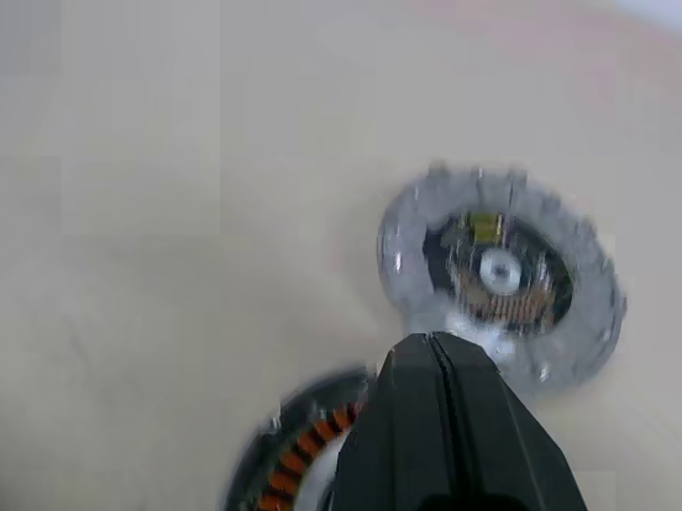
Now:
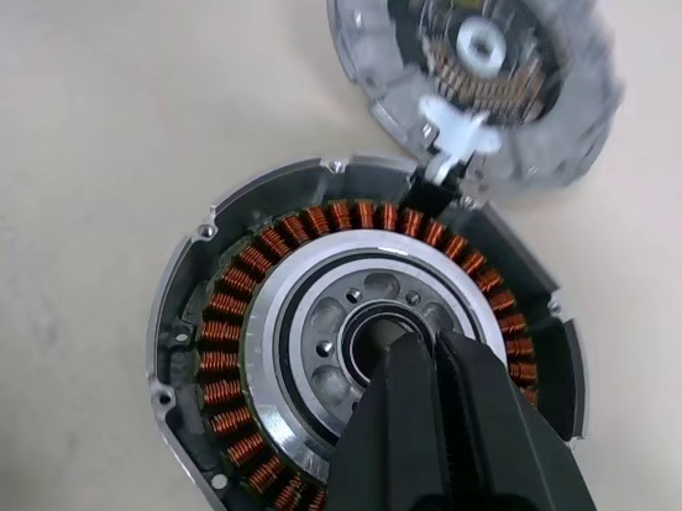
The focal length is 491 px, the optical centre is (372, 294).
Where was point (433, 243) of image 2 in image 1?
hidden
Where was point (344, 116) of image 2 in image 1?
[392, 324]
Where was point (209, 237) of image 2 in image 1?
[274, 431]
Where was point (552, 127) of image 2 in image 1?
[566, 332]
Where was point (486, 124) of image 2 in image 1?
[505, 333]
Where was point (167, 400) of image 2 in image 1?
out of view
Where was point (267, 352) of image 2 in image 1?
out of view
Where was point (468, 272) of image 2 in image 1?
hidden
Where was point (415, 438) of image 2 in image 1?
on the gripper
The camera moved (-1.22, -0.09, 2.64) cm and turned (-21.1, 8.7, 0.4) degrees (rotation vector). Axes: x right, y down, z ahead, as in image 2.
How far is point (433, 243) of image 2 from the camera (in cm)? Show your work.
Same point in image 1: hidden, so can't triangulate
Depth by eye ≈ 12.5 cm
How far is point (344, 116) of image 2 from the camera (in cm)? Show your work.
Same point in image 1: (392, 324)
Lens distortion: small
Corrected for the turn = (392, 324) rotated by (21.1, -8.7, -0.4) degrees = (315, 138)
Shift in x = 315 − 344 = -29 px
Pixels from centre = 315 − 372 = -57 px
Depth = (focal length × move right − pixels from centre × move ahead) / shift = (491 × (-1.22) − (-57) × 2.64) / (-29) = (-599.02 − (-150.48)) / (-29) = -448.54 / (-29) = 15.5 cm
